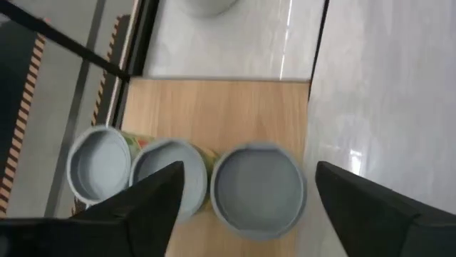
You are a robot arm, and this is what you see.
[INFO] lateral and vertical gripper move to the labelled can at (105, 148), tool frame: 115 millimetres left; 24 millimetres down.
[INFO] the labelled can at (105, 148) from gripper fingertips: 141 millimetres.
